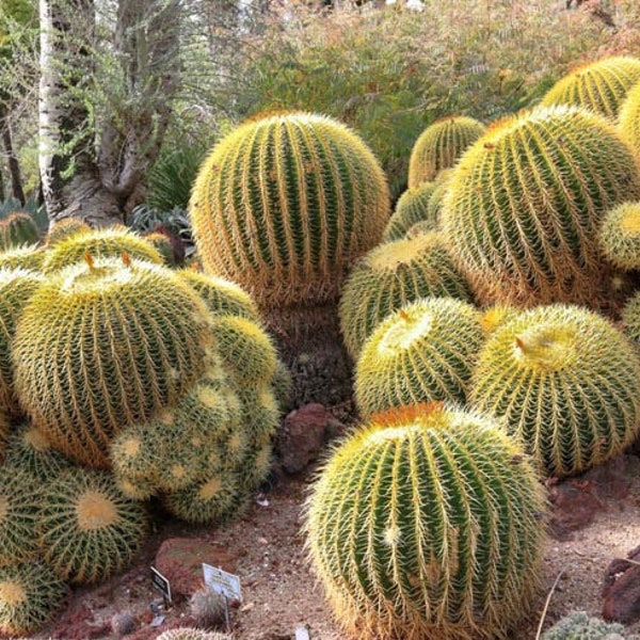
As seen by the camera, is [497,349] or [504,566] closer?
[504,566]

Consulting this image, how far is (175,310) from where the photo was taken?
3.26 metres

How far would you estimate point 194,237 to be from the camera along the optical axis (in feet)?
14.4

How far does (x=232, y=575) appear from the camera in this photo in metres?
2.79

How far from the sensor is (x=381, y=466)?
94.5 inches

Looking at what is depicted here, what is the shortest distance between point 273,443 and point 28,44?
7.16m

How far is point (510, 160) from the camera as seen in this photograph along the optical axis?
3.64 metres

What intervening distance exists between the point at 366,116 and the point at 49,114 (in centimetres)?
271

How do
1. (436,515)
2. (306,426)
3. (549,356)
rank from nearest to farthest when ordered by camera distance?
(436,515)
(549,356)
(306,426)

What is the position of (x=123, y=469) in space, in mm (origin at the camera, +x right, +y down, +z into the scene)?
(-700, 533, 3191)

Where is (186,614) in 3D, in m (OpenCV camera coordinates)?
(-0.43, 0.95, 2.90)

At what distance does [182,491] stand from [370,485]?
1152 mm

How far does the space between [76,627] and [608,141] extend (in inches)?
107

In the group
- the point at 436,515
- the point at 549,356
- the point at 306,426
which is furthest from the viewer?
the point at 306,426

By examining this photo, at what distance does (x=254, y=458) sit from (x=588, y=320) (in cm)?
139

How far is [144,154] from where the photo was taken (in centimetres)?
763

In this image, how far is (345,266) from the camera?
4.24m

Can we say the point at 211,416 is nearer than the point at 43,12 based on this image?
Yes

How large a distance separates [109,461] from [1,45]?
817 centimetres

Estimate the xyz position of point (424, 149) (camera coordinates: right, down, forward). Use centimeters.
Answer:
(67, -109, 577)

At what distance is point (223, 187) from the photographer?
4164 millimetres

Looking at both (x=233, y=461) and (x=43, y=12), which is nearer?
(x=233, y=461)

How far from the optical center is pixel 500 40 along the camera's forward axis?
866 centimetres
